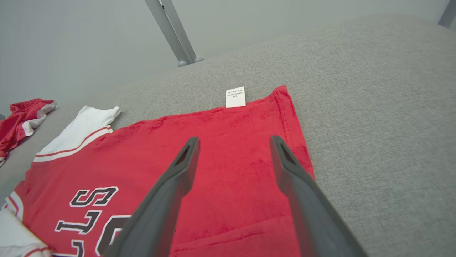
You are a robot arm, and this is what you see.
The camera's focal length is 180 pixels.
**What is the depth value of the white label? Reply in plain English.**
The white label is at a depth of 23.8 centimetres.

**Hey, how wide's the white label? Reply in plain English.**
The white label is roughly 2.6 centimetres across.

